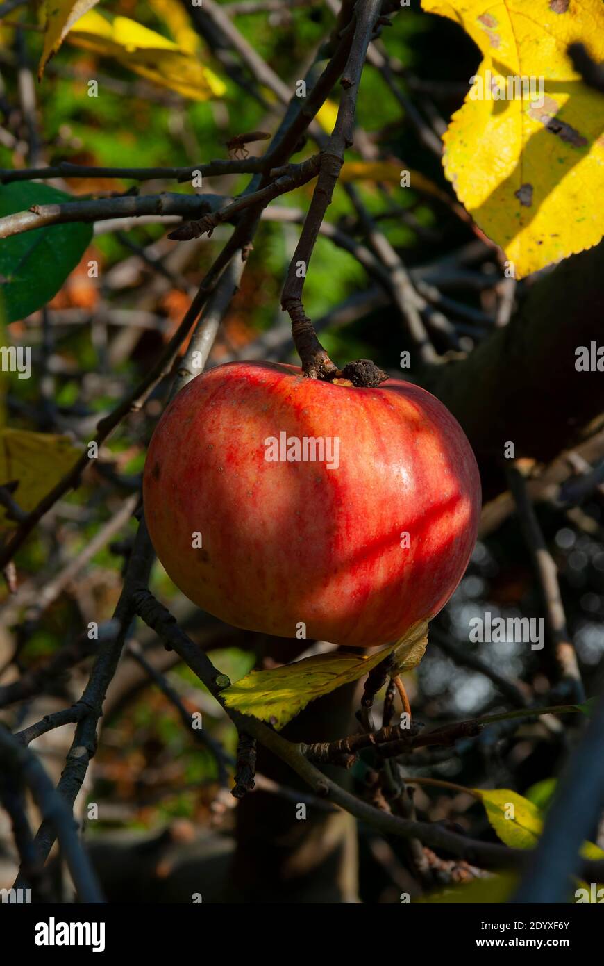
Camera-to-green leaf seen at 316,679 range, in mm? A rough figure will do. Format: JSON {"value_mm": 310}
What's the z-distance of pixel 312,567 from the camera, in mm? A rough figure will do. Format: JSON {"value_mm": 313}
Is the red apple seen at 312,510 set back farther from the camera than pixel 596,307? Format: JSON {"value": false}
